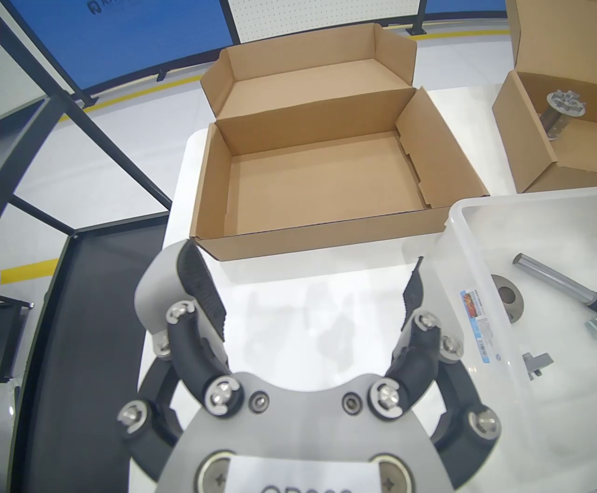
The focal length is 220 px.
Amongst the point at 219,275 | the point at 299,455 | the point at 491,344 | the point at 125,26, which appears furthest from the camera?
the point at 125,26

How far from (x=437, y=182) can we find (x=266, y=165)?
25.0 centimetres

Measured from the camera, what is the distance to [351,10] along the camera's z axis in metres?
1.406

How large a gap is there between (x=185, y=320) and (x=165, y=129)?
61.98 inches

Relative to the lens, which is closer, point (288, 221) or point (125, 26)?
point (288, 221)

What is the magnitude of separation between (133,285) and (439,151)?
0.614 m

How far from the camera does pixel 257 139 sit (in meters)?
0.359

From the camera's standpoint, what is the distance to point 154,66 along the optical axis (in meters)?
1.515

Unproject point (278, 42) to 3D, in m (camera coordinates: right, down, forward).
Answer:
(-0.028, -0.400, 0.416)

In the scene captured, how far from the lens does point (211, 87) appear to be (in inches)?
13.23

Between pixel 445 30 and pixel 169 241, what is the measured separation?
7.646 ft

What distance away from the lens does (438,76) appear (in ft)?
3.982

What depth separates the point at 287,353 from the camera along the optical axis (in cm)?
24.3

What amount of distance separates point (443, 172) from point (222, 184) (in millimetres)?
300

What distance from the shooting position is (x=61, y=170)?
1.281m

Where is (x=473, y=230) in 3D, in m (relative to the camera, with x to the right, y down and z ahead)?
(0.191, -0.018, 0.229)

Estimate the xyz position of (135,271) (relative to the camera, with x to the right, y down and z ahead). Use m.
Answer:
(-0.359, 0.052, 0.501)

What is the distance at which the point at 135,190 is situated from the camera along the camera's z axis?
1070 millimetres

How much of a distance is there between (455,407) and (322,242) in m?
0.213

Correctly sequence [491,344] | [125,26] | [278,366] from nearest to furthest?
[491,344]
[278,366]
[125,26]

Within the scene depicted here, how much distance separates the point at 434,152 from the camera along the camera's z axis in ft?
0.945

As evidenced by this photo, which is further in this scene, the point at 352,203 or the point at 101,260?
the point at 101,260

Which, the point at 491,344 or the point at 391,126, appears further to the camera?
the point at 391,126
